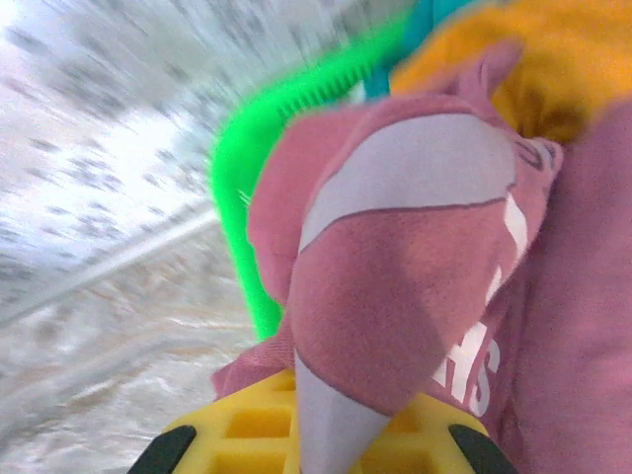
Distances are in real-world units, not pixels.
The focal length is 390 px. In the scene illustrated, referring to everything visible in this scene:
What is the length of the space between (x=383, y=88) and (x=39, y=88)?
0.23 m

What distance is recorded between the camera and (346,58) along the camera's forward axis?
291 millimetres

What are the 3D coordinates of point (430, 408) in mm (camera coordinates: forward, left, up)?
(68, -20, -30)

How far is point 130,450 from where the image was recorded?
1.137 ft

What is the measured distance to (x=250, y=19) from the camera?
254 mm

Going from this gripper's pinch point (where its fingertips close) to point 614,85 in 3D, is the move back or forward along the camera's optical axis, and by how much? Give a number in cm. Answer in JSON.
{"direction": "forward", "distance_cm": 10.0}

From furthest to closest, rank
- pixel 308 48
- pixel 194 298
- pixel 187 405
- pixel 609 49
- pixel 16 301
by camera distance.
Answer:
pixel 16 301
pixel 194 298
pixel 187 405
pixel 308 48
pixel 609 49

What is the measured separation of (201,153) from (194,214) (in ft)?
0.27

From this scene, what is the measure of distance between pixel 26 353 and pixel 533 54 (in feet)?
1.74

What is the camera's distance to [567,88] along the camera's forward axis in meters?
0.20

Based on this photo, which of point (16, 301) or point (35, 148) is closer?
point (35, 148)

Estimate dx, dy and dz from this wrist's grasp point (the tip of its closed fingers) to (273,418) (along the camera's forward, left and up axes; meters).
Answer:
(-0.022, 0.009, 0.002)

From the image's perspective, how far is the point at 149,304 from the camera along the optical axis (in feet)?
1.27

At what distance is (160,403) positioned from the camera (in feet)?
1.16

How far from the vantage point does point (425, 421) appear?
65 mm

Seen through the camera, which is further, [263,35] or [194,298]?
[194,298]

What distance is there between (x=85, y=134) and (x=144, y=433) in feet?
0.86

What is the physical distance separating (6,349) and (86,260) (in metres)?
0.13

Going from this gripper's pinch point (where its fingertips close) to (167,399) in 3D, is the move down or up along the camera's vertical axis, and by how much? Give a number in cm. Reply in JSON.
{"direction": "down", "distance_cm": 11.4}

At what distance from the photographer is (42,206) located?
1.109 feet

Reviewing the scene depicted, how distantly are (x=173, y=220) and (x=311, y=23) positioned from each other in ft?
0.81

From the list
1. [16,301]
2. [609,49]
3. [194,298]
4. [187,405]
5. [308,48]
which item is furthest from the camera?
[16,301]

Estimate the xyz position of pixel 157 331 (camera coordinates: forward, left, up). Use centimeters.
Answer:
(37.7, 15.7, -9.2)

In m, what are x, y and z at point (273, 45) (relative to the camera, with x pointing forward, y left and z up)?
(0.278, 0.032, 0.139)

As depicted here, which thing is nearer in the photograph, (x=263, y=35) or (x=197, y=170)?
(x=263, y=35)

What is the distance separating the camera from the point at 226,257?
1.251 ft

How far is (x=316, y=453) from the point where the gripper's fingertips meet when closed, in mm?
36
